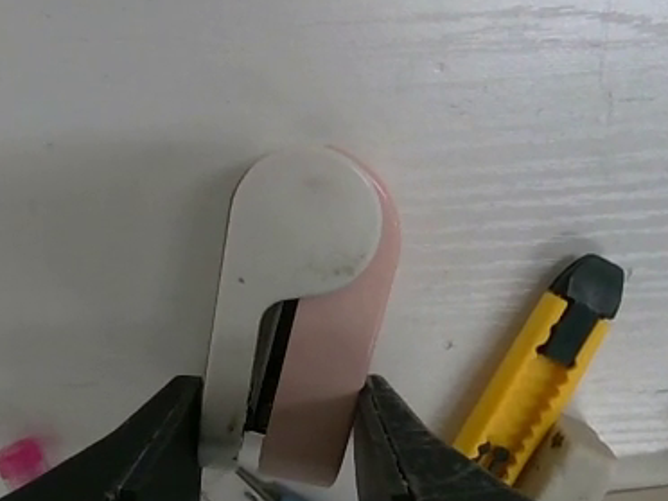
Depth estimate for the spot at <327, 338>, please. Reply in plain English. Along the camera's viewing axis, the spot at <327, 338> is 4.9 inches out.
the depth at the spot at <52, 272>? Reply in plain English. In camera coordinates, the spot at <52, 272> has a depth of 5.9 inches.
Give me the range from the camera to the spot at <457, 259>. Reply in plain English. Looking through the camera, the spot at <457, 259> is about 5.9 inches away.
